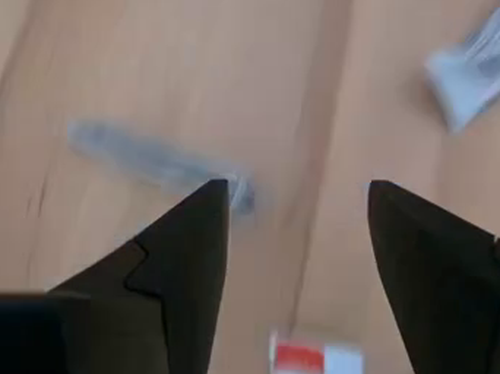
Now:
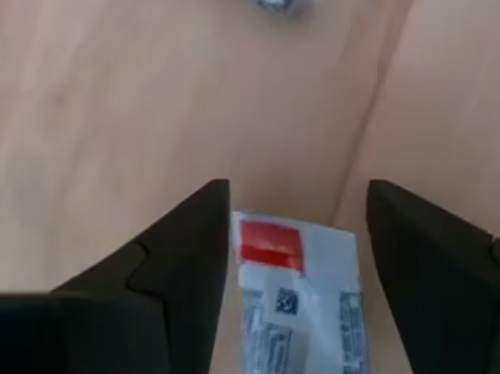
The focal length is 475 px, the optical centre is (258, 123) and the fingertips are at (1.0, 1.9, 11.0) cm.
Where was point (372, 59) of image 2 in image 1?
[300, 230]
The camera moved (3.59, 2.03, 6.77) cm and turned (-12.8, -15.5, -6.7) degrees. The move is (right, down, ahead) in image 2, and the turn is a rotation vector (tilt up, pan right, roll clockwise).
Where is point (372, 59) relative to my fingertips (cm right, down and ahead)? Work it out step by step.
In image 1: (300, 230)
Lens distortion: small
With the camera's turn undone = (300, 230) rotated by (12.8, 15.5, 6.7) degrees = (426, 137)
Parallax in y = 137 - 59 = 78 px
Pixels from centre = 137 - 123 = 14 px
Depth = (focal length * move down - pixels from centre * move ahead) / parallax = (475 * 2.03 - 14 * 6.77) / 78 = (964.25 - 94.78) / 78 = 869.47 / 78 = 11.1 cm
Right of the camera = (x - centre x) * depth / focal length = (372 - 258) * 11.1 / 475 = 2.7 cm
Down from the camera = (y - centre y) * depth / focal length = (59 - 123) * 11.1 / 475 = -1.5 cm
From the fingertips = (right, down, depth) - fingertips = (2.7, -1.5, 11.1) - (1.0, 1.9, 11.0) = (1.7, -3.4, 0.1) cm
Between the fingers? no
